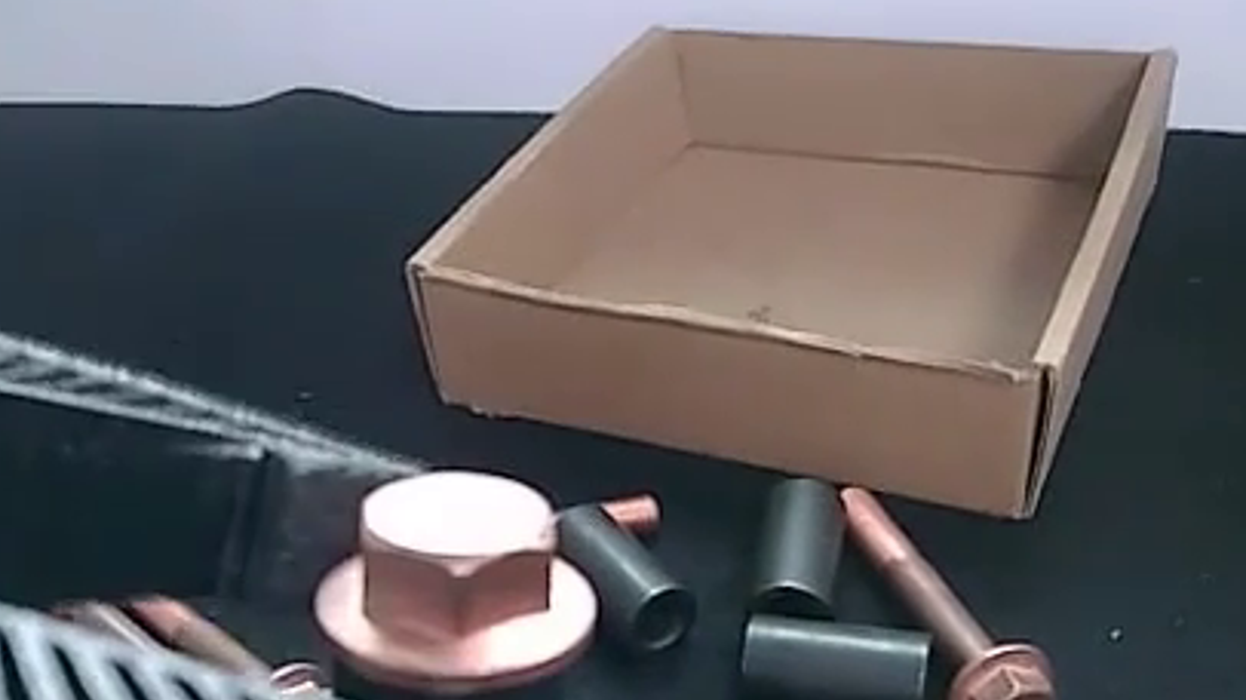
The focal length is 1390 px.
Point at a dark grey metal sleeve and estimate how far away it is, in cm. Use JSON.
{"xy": [802, 541], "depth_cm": 30.1}
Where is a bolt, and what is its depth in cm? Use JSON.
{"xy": [998, 695], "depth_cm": 26.2}
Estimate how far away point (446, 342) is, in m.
0.372
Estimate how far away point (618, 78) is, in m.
0.442
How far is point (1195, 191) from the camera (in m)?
0.402
